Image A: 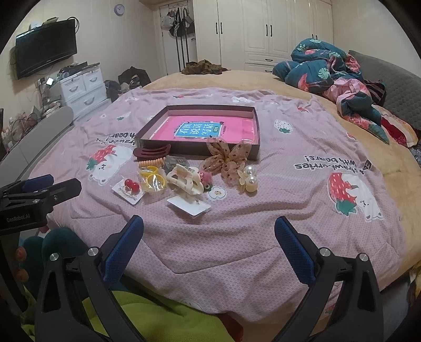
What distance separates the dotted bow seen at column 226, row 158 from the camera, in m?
Roughly 0.318m.
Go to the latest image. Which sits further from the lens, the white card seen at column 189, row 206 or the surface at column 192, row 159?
The surface at column 192, row 159 is deeper.
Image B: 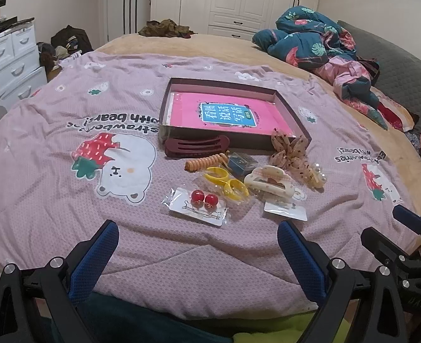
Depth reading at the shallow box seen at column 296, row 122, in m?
The shallow box seen at column 296, row 122 sits about 0.418m away.
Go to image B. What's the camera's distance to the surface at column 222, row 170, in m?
Somewhere near 0.287m.
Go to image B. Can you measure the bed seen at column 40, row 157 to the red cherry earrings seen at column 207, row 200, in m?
Looks like 0.311m.
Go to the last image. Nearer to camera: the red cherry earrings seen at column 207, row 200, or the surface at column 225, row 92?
The red cherry earrings seen at column 207, row 200 is nearer.
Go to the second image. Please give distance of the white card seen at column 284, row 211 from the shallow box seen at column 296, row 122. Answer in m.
Roughly 0.257m in a straight line.
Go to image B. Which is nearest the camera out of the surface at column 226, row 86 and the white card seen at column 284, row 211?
I'd say the white card seen at column 284, row 211.
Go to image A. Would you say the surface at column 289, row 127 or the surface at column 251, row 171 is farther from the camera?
the surface at column 289, row 127
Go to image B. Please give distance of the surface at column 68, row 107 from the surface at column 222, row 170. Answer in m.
I get 0.400m.
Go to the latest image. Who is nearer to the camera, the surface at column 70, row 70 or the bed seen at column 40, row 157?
That would be the bed seen at column 40, row 157.
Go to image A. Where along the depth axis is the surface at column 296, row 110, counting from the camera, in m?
I'd estimate 0.501m.
